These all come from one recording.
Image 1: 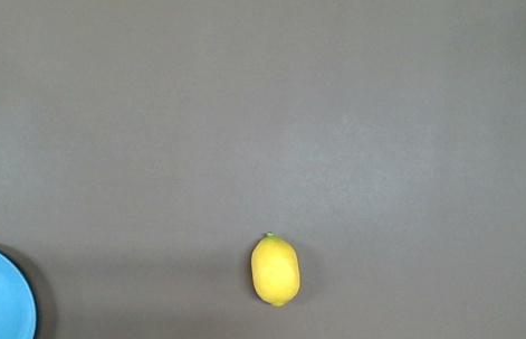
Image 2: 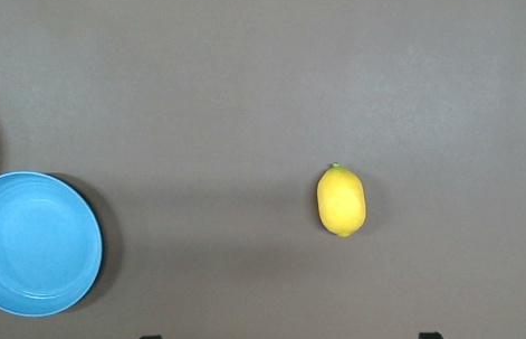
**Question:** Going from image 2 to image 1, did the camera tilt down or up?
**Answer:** Up

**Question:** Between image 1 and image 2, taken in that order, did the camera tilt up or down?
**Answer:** Down

